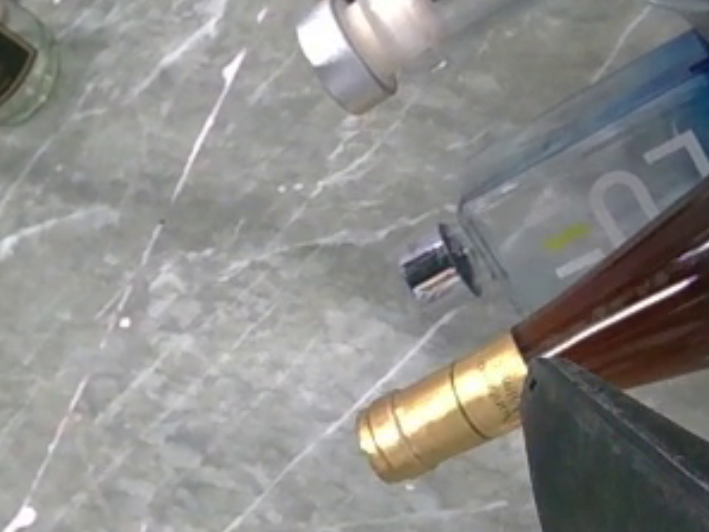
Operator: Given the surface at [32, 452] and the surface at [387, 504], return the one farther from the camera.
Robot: the surface at [32, 452]
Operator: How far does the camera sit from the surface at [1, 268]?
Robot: 0.656 m
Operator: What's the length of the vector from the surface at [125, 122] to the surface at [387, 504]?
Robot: 0.298 m
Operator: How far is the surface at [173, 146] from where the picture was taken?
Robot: 0.619 m
